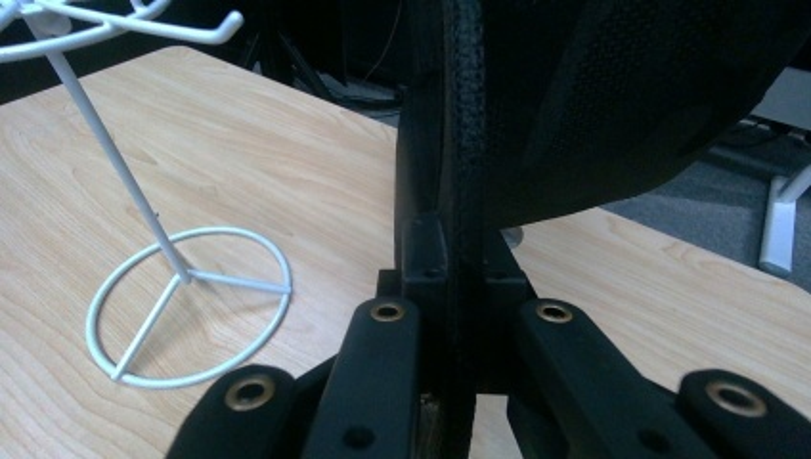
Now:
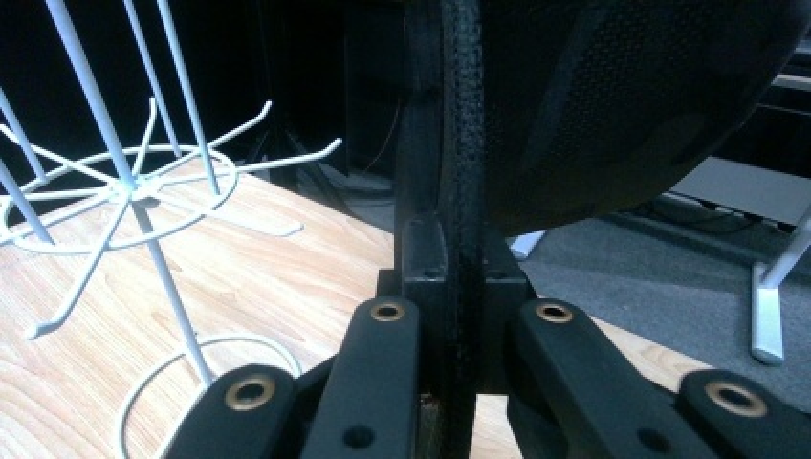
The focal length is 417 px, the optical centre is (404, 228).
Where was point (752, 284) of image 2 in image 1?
[769, 198]
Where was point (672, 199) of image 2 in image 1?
hidden
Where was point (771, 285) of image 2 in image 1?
[789, 200]
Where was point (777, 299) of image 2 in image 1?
[793, 213]
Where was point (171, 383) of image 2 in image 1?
[147, 277]
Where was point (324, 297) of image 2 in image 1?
[314, 191]
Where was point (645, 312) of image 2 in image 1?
[654, 226]
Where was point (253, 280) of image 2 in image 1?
[236, 173]
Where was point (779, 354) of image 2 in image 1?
[786, 267]
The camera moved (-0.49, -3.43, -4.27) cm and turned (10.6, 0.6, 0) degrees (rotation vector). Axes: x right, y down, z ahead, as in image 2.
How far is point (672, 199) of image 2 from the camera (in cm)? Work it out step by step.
In image 1: hidden, so can't triangulate
Depth by eye ≈ 171.9 cm
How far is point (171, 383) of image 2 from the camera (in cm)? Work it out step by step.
In image 1: (147, 277)
Lens distortion: small
With the camera's turn undone = (147, 277) rotated by (-10.6, -0.6, 0) degrees = (130, 359)
Parallax in x = 130 − 171 = -41 px
Pixels from centre = 130 − 404 = -274 px
Depth = (focal length × move right − pixels from centre × move ahead) ÷ parallax = (417 × (-0.49) − (-274) × (-4.27)) ÷ (-41) = (-204.33 − 1169.98) ÷ (-41) = -1374.31 ÷ (-41) = 33.5 cm
